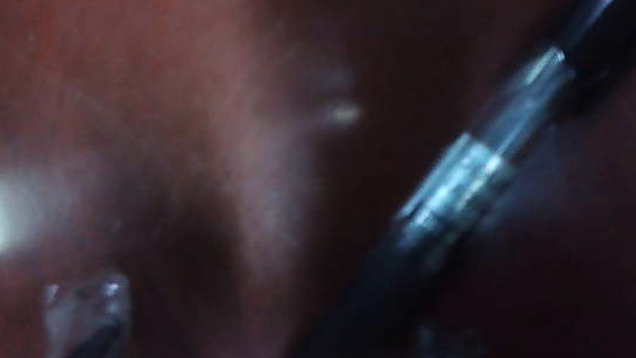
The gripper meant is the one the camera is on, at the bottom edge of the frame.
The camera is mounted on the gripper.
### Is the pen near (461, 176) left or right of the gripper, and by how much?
33 mm right

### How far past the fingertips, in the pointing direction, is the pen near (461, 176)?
11 mm

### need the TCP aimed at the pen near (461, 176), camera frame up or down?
up

